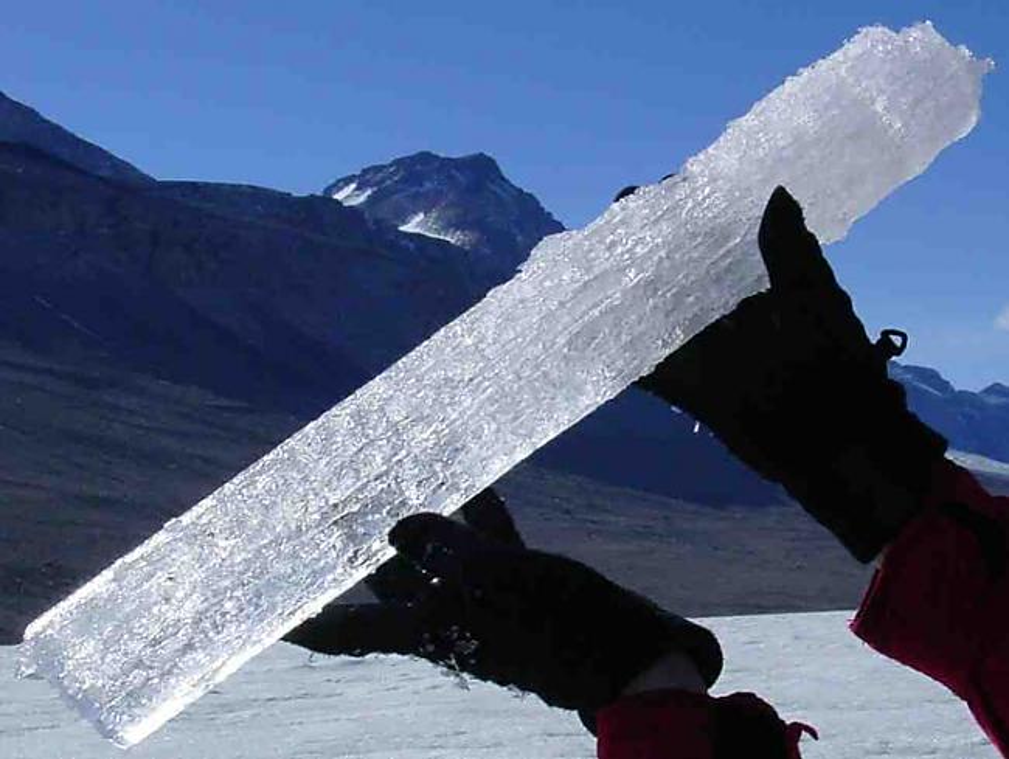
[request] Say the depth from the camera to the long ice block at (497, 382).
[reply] 1310 mm
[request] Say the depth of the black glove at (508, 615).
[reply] 1220 mm
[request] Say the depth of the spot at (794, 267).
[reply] 1238 mm
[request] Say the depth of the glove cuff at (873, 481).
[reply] 1187 mm
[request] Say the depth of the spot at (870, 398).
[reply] 1213 mm
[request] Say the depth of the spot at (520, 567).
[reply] 1218 mm
